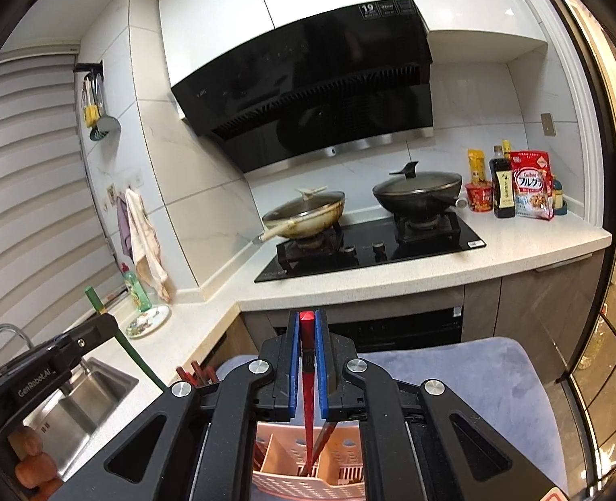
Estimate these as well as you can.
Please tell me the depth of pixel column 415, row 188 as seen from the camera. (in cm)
67.4 centimeters
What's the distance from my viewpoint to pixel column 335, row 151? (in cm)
100.6 centimeters
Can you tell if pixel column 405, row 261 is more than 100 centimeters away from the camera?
no
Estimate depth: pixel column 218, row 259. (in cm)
92.3 centimeters
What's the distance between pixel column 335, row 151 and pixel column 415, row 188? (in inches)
18.0 inches
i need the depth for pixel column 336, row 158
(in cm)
107.7 centimeters
